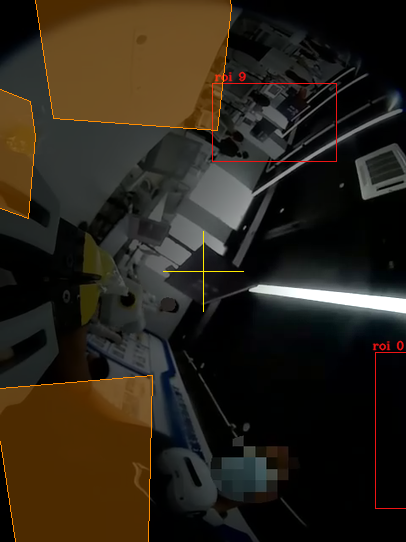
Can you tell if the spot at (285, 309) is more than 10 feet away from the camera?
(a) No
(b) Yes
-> (a) No
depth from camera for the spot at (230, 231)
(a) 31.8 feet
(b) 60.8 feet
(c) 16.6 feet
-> (c) 16.6 feet
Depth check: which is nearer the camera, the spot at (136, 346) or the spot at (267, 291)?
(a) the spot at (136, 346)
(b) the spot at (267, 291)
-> (b) the spot at (267, 291)
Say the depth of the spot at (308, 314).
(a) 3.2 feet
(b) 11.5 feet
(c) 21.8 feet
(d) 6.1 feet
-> (d) 6.1 feet
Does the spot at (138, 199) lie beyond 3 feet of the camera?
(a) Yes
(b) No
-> (a) Yes
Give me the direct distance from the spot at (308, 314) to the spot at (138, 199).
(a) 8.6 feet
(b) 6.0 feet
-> (a) 8.6 feet
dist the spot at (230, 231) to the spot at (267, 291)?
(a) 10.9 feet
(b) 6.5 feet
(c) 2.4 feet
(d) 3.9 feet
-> (a) 10.9 feet
